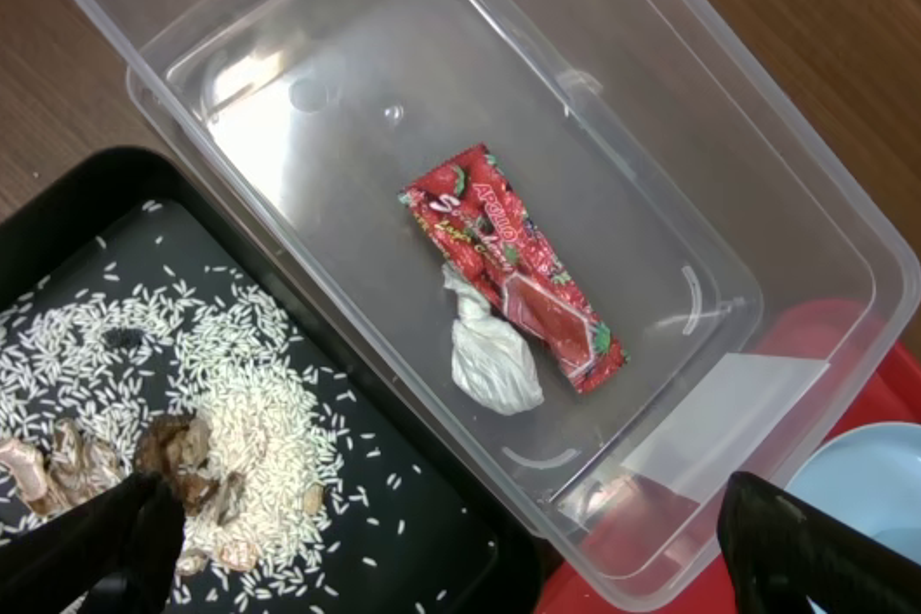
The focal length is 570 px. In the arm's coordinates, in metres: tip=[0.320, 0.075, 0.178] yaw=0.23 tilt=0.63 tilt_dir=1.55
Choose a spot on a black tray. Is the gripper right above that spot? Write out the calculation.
Black tray: at (463, 550)
Going straight down, the gripper lands at: (381, 427)
Error right in the picture ≈ 0.041 m
Error up in the picture ≈ -0.060 m
Picture right, in the arm's axes = (cos(yaw), sin(yaw)) = (cos(0.23), sin(0.23)) = (0.974, 0.228)
Picture up, in the arm's axes = (-sin(yaw), cos(yaw)) = (-0.228, 0.974)
Move = error right · picture right + error up · picture up = 0.041 · (0.974, 0.228) + (-0.060) · (-0.228, 0.974) = (0.054, -0.049) m
New position = tip + move = (0.320, 0.075) + (0.054, -0.049) = (0.374, 0.026) m
Length of the move = √(0.054² + (-0.049)²) = 0.073 m
Lined up (within 0.02 m)? 0.073 ≥ 0.02, so no
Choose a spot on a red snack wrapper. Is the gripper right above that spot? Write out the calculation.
Red snack wrapper: at (468, 207)
Going straight down, the gripper lands at: (381, 427)
Error right in the picture ≈ 0.038 m
Error up in the picture ≈ 0.107 m
Picture right, in the arm's axes = (cos(yaw), sin(yaw)) = (cos(0.23), sin(0.23)) = (0.974, 0.228)
Picture up, in the arm's axes = (-sin(yaw), cos(yaw)) = (-0.228, 0.974)
Move = error right · picture right + error up · picture up = 0.038 · (0.974, 0.228) + 0.107 · (-0.228, 0.974) = (0.013, 0.113) m
New position = tip + move = (0.320, 0.075) + (0.013, 0.113) = (0.333, 0.188) m
Length of the move = √(0.013² + 0.113²) = 0.114 m
Lined up (within 0.02 m)? 0.114 ≥ 0.02, so no
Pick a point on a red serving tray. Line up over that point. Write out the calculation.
Red serving tray: at (904, 395)
Going straight down, the gripper lands at: (381, 427)
Error right in the picture ≈ 0.305 m
Error up in the picture ≈ 0.016 m
Picture right, in the arm's axes = (cos(yaw), sin(yaw)) = (cos(0.23), sin(0.23)) = (0.974, 0.228)
Picture up, in the arm's axes = (-sin(yaw), cos(yaw)) = (-0.228, 0.974)
Move = error right · picture right + error up · picture up = 0.305 · (0.974, 0.228) + 0.016 · (-0.228, 0.974) = (0.293, 0.085) m
New position = tip + move = (0.320, 0.075) + (0.293, 0.085) = (0.613, 0.160) m
Length of the move = √(0.293² + 0.085²) = 0.305 m
Lined up already (within 0.02 m)? 0.305 ≥ 0.02, so no
